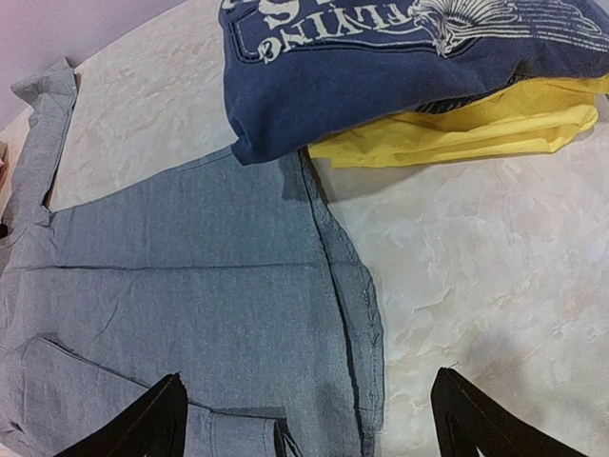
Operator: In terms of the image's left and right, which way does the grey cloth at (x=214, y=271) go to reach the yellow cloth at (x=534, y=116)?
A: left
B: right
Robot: B
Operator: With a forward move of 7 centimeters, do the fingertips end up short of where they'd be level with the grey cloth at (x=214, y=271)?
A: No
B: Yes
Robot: B
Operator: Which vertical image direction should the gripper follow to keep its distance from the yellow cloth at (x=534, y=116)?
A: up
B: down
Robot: B
